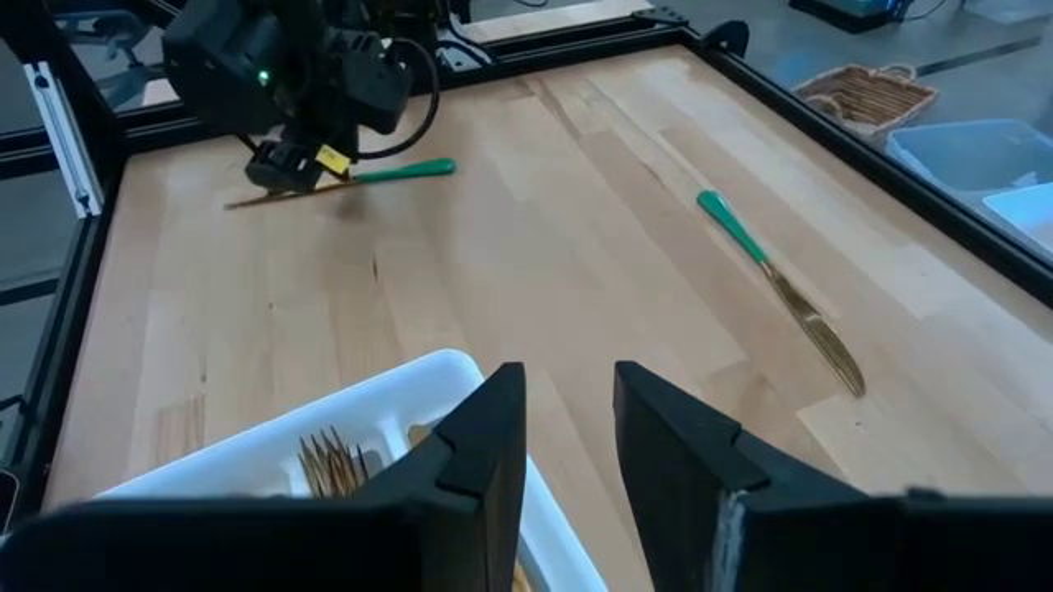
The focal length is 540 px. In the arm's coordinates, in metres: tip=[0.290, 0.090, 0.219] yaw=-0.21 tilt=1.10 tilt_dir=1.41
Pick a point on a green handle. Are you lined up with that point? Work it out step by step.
Green handle: pixel (711, 203)
Going straight down, the gripper lands: below the picture
Offset right in the picture ≈ 0.143 m
Offset up in the picture ≈ 0.349 m
Picture right, in the arm's axes = (cos(yaw), sin(yaw)) = (cos(-0.21), sin(-0.21)) = (0.978, -0.208)
Picture up, in the arm's axes = (-sin(yaw), cos(yaw)) = (0.208, 0.978)
Move = offset right × picture right + offset up × picture up = 0.143 × (0.978, -0.208) + 0.349 × (0.208, 0.978) = (0.212, 0.312) m
Goal = tip + move = (0.290, 0.090) + (0.212, 0.312) = (0.502, 0.402) m
Distance to move = √(0.212² + 0.312²) = 0.377 m
Lined up (within 0.02 m)? 0.377 ≥ 0.02, so no
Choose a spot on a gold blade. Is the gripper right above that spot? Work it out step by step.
Gold blade: pixel (813, 323)
Going straight down, the gripper lands: below the picture
Offset right in the picture ≈ 0.189 m
Offset up in the picture ≈ 0.202 m
Picture right, in the arm's axes = (cos(yaw), sin(yaw)) = (cos(-0.21), sin(-0.21)) = (0.978, -0.208)
Picture up, in the arm's axes = (-sin(yaw), cos(yaw)) = (0.208, 0.978)
Move = offset right × picture right + offset up × picture up = 0.189 × (0.978, -0.208) + 0.202 × (0.208, 0.978) = (0.227, 0.158) m
Goal = tip + move = (0.290, 0.090) + (0.227, 0.158) = (0.517, 0.248) m
Distance to move = √(0.227² + 0.158²) = 0.277 m
Lined up (within 0.02 m)? 0.277 ≥ 0.02, so no
